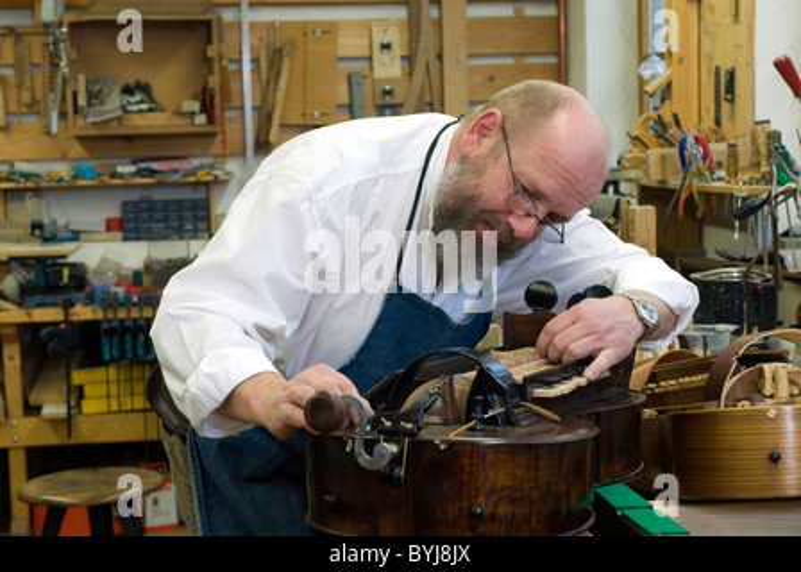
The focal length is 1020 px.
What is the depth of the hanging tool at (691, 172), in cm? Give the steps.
Edges: (683, 128), (665, 231)
Actual size parallel to the image plane ≈ 35.6 cm
Size in pixels = √((683 − 665)² + (231 − 128)²) = 105 px
Depth = focal length × actual size / size in pixels = 1020 × 35.6 / 105 = 345.8 cm
